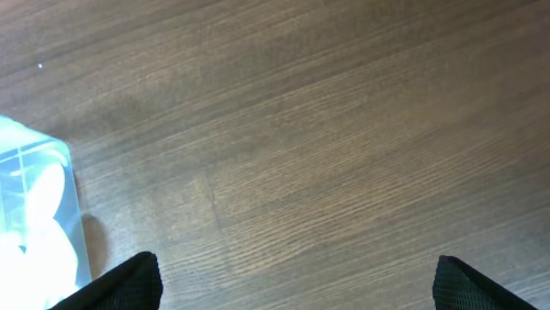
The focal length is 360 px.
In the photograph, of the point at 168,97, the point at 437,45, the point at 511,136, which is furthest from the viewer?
the point at 168,97

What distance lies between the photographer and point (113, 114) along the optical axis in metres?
0.359

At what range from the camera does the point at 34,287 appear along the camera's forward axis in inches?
12.69

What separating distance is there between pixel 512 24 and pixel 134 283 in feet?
1.227

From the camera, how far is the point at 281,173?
32.1 cm

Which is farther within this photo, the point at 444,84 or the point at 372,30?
the point at 372,30

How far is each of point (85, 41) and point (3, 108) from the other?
0.351 ft

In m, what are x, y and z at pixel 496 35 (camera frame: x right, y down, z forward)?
(0.207, -0.111, 0.314)

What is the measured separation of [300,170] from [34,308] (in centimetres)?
25.6

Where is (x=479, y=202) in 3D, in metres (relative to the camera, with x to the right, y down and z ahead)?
(0.171, 0.040, 0.289)

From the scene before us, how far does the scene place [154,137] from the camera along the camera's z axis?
0.347 meters

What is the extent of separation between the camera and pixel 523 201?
0.284 m

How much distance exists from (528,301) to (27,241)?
0.428m

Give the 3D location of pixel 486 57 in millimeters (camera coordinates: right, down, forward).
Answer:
(195, -89, 311)

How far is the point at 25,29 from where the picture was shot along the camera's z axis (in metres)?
0.396

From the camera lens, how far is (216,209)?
32.4cm

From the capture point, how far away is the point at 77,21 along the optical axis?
0.388 meters

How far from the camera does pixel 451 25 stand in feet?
1.057

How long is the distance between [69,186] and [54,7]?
0.204 metres

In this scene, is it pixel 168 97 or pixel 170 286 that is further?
pixel 168 97

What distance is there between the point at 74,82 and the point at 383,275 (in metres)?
0.351

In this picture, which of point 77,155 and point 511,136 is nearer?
point 511,136

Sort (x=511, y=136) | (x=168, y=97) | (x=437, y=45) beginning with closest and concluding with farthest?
(x=511, y=136) → (x=437, y=45) → (x=168, y=97)
